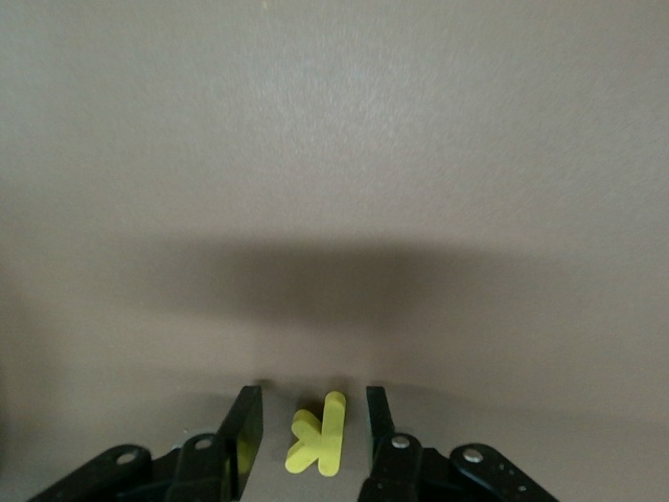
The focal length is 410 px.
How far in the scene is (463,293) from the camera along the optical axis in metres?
0.155

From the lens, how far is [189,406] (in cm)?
16.5

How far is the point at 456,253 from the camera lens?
153mm

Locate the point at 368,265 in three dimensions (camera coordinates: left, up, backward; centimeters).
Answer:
(-1.2, -0.4, -15.4)

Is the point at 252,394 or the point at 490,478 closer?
the point at 490,478

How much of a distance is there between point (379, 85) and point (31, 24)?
0.125m

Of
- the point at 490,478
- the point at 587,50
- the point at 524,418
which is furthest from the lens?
the point at 524,418

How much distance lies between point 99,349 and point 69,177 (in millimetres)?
69

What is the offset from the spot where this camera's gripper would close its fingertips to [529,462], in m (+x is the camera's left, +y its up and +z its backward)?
(-0.090, -0.024, -0.002)

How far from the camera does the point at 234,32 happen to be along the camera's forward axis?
142 millimetres

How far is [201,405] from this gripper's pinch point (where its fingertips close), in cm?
4.6

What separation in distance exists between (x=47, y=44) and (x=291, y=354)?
0.144 meters

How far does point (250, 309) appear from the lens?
15.8 cm

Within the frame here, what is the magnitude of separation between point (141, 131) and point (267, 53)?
54 mm

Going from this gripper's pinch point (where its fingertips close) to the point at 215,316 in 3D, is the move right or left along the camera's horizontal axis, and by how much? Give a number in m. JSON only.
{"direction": "left", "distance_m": 0.037}

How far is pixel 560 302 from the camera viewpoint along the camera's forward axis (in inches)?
6.10

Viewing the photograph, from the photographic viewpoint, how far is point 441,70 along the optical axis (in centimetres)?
14.2

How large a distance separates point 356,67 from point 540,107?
6.7 centimetres

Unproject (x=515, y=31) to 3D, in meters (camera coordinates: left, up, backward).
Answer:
(-0.062, 0.078, -0.140)

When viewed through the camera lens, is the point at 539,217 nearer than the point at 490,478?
No

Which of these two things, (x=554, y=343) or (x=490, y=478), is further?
(x=554, y=343)

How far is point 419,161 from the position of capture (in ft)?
0.484

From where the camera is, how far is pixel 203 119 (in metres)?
0.147

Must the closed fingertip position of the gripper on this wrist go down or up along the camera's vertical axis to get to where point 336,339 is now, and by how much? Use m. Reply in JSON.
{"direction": "up", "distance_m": 0.029}

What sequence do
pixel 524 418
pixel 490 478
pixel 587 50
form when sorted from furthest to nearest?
pixel 524 418 → pixel 587 50 → pixel 490 478

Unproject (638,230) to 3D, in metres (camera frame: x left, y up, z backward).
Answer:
(-0.112, 0.009, -0.150)

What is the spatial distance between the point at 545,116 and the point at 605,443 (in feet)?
0.437
